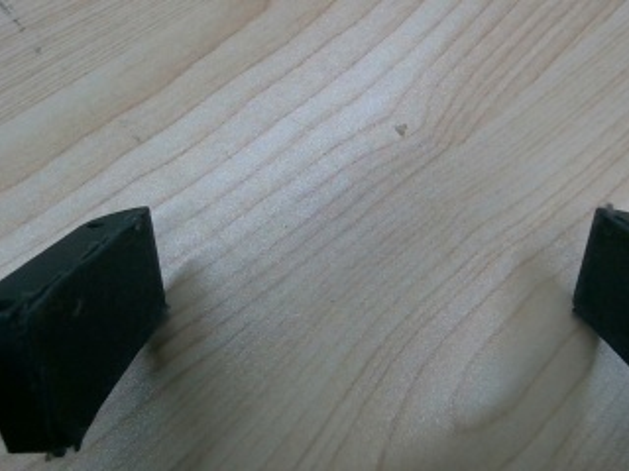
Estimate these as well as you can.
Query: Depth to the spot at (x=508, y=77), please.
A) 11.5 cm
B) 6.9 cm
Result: A
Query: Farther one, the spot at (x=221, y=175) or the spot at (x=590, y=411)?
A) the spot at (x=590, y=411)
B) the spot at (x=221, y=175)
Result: B
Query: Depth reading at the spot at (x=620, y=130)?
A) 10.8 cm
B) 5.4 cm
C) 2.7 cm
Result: A
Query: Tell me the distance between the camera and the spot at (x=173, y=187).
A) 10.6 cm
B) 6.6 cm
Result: A
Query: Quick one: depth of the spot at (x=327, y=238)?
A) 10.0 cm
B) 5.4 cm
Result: A
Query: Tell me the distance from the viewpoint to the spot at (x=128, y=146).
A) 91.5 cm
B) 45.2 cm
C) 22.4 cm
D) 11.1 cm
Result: D
